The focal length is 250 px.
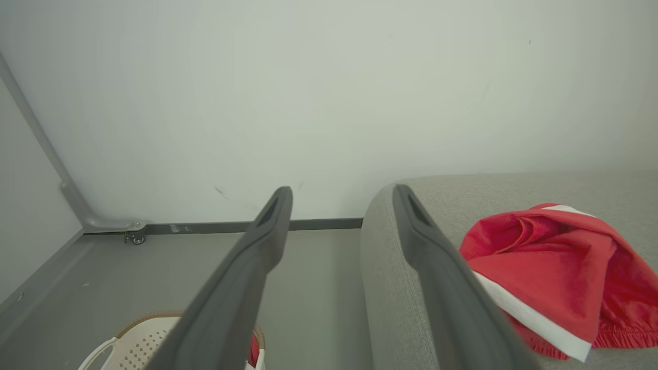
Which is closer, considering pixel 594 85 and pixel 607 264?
pixel 607 264

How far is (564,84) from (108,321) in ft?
4.574

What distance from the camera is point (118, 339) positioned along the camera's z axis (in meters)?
0.472

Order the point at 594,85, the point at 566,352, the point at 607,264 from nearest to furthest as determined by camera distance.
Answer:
the point at 566,352, the point at 607,264, the point at 594,85

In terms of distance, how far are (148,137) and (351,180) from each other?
638 mm

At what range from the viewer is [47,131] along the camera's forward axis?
746 mm

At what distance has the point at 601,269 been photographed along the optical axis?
0.708ft

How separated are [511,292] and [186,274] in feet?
2.832

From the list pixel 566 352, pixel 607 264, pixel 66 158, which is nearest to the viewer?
pixel 566 352

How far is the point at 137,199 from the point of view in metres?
0.888

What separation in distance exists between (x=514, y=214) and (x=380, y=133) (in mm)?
510

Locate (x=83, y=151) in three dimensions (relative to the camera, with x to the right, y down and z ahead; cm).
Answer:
(-78.2, -16.7, 78.3)

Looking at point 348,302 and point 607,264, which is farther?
point 348,302

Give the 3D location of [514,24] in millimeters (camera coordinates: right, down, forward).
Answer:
(435, -421, 573)

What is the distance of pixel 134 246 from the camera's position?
913mm

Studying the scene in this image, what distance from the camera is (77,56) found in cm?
63.3

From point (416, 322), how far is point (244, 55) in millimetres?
692

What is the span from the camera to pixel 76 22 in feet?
1.932

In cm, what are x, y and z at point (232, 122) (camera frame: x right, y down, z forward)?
(-27.9, -23.7, 73.2)

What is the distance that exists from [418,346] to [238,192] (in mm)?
738

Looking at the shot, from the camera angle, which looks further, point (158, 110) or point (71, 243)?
point (71, 243)

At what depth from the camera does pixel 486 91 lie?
66.6 centimetres

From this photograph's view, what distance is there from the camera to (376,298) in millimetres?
452
